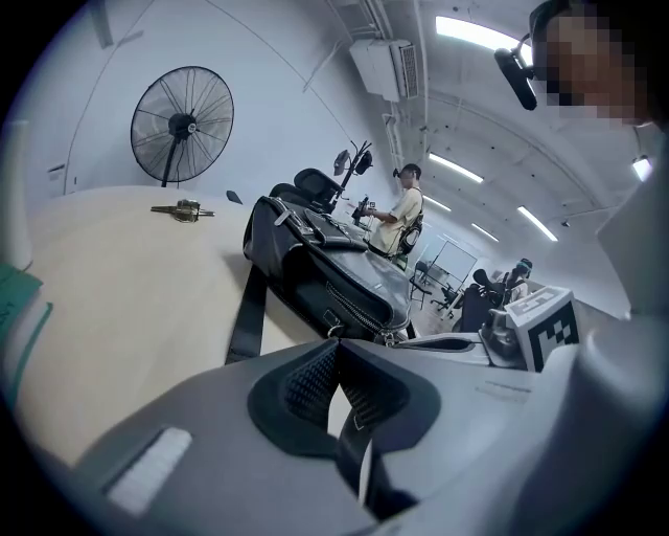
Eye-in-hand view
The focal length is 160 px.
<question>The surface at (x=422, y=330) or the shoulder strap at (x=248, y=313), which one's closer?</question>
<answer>The shoulder strap at (x=248, y=313)</answer>
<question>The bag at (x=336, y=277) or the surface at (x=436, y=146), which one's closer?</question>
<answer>The bag at (x=336, y=277)</answer>
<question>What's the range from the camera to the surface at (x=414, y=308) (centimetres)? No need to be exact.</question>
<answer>274 centimetres</answer>
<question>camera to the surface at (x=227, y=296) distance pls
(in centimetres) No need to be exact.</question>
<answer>19 centimetres</answer>
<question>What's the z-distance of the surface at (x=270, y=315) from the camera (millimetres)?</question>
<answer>203 millimetres</answer>
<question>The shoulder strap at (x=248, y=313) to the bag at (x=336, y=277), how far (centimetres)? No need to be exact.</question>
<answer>12 centimetres</answer>
